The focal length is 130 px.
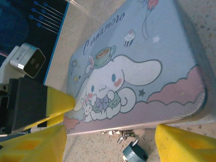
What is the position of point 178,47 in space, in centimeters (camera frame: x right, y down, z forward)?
(4.4, -2.2, 8.3)

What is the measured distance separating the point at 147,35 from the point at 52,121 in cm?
20.7

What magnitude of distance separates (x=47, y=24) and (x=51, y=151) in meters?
0.76

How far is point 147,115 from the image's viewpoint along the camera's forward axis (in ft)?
0.29

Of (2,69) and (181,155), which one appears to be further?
(2,69)

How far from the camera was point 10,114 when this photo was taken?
0.15m

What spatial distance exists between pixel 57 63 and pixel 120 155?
18.40 inches

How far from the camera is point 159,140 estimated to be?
0.09m

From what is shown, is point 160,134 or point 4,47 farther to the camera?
point 4,47

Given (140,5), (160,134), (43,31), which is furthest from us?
(43,31)

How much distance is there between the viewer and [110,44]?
0.14 m

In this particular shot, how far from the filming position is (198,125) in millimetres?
127

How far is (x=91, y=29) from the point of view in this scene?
1.235 ft

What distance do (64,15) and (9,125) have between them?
721 millimetres

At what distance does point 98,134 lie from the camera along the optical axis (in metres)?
0.24

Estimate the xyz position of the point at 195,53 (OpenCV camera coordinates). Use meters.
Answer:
(0.050, -0.017, 0.076)

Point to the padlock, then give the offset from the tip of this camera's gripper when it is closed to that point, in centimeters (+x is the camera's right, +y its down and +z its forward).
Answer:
(135, 153), offset (2.9, 4.7, 5.8)

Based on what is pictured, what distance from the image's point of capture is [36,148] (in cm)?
6.2
